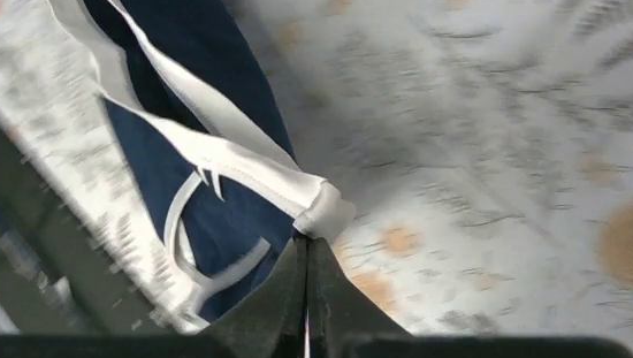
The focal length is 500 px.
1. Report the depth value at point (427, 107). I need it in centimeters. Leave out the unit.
26.1
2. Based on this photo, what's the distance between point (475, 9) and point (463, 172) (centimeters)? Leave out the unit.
8.1
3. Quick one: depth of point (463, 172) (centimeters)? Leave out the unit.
25.7
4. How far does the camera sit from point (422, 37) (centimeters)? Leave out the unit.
25.8
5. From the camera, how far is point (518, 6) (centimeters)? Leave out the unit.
24.1
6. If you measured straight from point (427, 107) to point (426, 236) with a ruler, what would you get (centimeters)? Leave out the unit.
6.8
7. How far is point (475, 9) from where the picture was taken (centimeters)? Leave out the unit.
24.8
